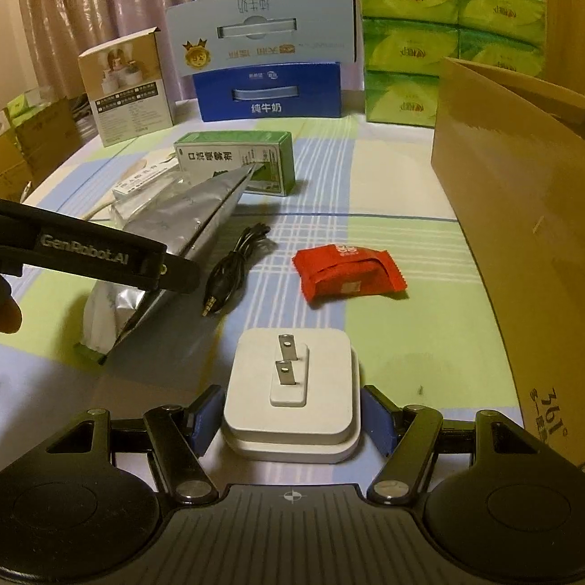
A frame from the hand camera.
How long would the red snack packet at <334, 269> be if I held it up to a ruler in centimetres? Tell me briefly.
close to 6.5 cm
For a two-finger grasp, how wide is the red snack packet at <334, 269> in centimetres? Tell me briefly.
3.4 cm or so.
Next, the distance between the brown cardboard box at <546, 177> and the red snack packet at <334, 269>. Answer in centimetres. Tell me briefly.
13.7 cm or so.
